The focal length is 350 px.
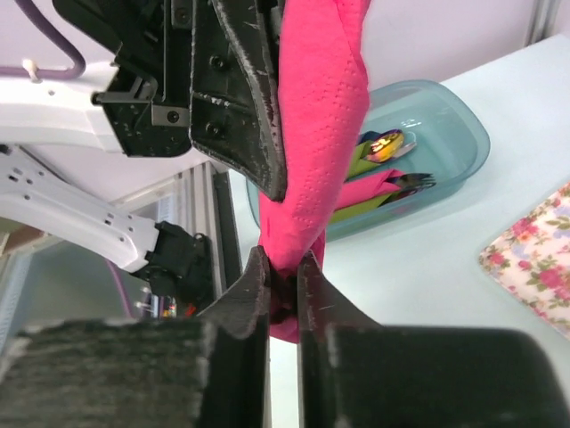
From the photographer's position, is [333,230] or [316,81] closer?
[316,81]

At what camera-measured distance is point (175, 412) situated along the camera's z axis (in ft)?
0.109

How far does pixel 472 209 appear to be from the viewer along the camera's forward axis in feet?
1.677

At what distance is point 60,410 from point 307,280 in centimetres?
8.1

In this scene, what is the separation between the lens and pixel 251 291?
0.319 ft

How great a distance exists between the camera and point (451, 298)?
0.449 meters

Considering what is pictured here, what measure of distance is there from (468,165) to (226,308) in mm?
517

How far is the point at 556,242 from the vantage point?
0.444m

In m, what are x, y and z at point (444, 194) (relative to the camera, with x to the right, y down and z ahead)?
(0.226, -0.031, 0.502)

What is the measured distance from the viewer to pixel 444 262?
47.9cm

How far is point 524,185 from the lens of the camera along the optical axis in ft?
1.659

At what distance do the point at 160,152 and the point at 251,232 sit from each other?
35.1cm

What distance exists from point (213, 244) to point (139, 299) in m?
0.161

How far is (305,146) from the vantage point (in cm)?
10.0

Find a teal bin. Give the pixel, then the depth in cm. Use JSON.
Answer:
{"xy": [463, 125], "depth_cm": 52.1}

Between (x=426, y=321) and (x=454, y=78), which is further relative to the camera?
(x=454, y=78)

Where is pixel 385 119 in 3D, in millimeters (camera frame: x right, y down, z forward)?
(177, -179, 640)

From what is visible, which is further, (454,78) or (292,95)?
(454,78)
